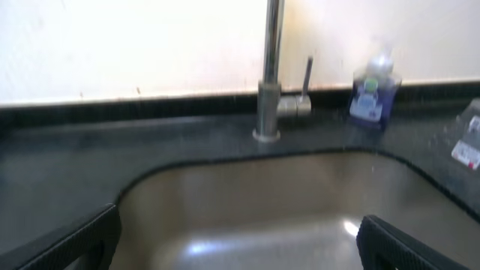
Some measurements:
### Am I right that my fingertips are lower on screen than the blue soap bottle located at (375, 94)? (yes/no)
Yes.

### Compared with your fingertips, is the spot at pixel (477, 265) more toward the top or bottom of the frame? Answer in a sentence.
The spot at pixel (477, 265) is nearer the bottom of the frame than the fingertips.

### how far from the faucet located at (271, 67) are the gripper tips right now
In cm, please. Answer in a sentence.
It's 30.5 cm.

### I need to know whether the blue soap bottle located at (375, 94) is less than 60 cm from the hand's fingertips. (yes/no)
Yes.

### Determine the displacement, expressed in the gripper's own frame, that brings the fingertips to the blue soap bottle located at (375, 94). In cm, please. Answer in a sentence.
Move the gripper 23.6 cm to the right, 6.5 cm down and 34.9 cm forward.

